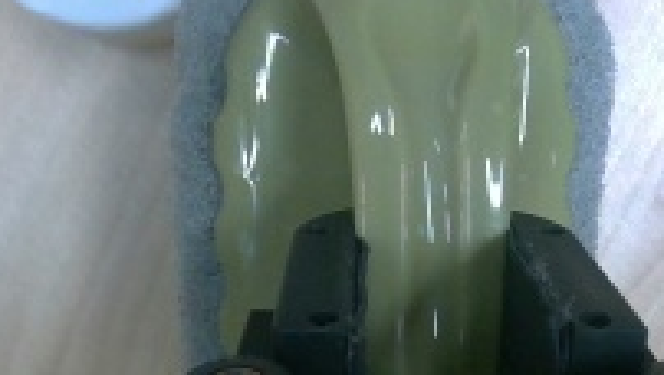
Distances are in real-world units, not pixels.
direct distance the spot at [553, 139]–the spot at [113, 222]:
12.2cm
straight-line distance the spot at [498, 340] to the spot at [87, 327]:
13.4cm
depth of the spot at [498, 340]:
9.7cm
which nearer the spot at [333, 317] vs the spot at [87, 327]:
the spot at [333, 317]
